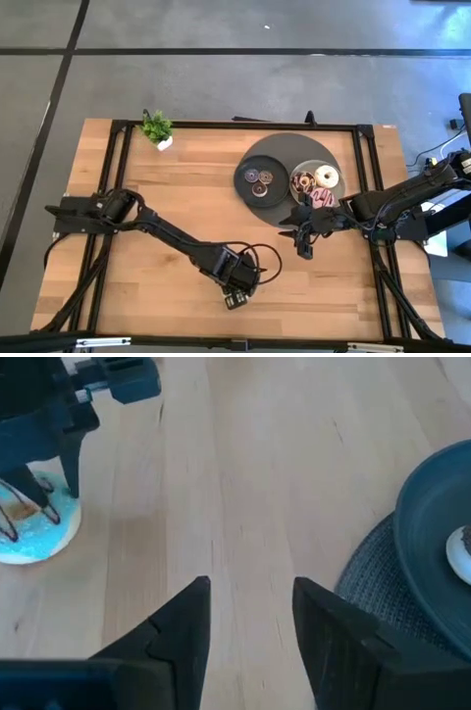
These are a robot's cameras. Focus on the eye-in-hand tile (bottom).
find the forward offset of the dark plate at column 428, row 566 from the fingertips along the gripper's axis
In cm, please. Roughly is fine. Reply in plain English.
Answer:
The approach-axis offset between the TCP and the dark plate at column 428, row 566 is 12 cm.
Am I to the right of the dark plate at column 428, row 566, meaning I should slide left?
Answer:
No
